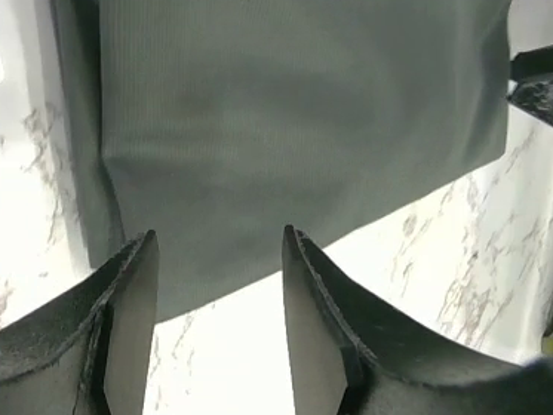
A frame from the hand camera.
distance from the surface at (538, 128) to the cloth near (289, 36) is roughly 11.1 in
From the viewpoint of this photo, the cloth near (289, 36) is 7.7 in away.
The distance from the camera to the surface at (436, 60) is 10.1 in.
Of the two, the surface at (203, 237) and the surface at (538, 128), the one nearest the camera is the surface at (203, 237).
Looking at the surface at (261, 310) and the surface at (377, 263), the one further back is the surface at (377, 263).
The distance between the camera and the surface at (383, 86) comes out to 9.4 in.
